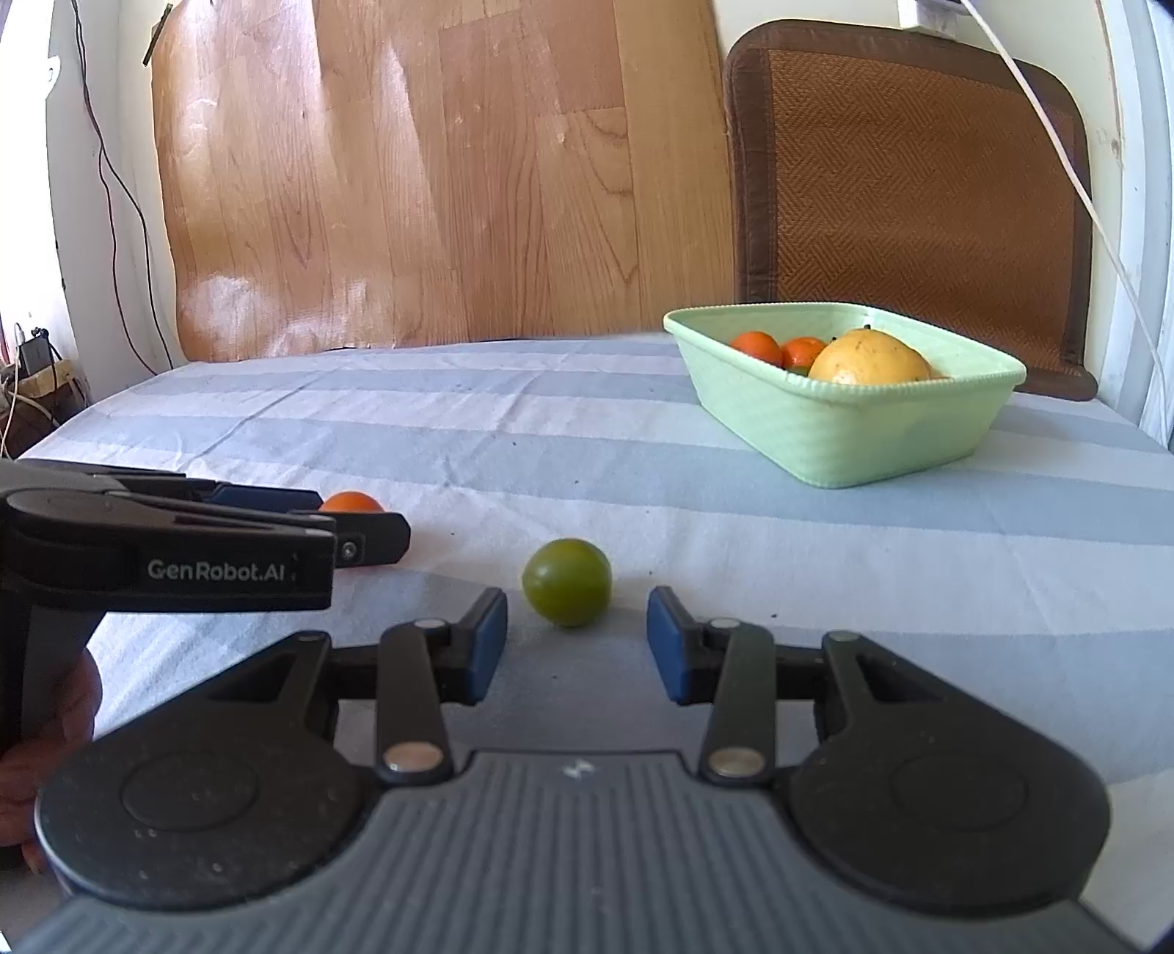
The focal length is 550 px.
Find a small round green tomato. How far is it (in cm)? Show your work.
Position in the image: (567, 582)
Opposite edges: (538, 614), (601, 551)
Size in pixels = √((601 − 538)² + (614 − 551)²) = 89 px
Actual size ≈ 2.5 cm
Depth = focal length × actual size ÷ size in pixels = 550 × 2.5 ÷ 89 = 15.4 cm
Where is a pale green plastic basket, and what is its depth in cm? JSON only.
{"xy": [844, 430], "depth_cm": 20.2}
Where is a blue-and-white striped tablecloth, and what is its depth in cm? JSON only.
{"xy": [588, 448], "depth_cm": 28.1}
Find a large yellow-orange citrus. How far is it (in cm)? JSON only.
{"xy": [870, 360], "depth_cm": 21.0}
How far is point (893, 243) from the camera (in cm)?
39.2
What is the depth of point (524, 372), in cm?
41.6
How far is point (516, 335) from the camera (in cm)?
54.7
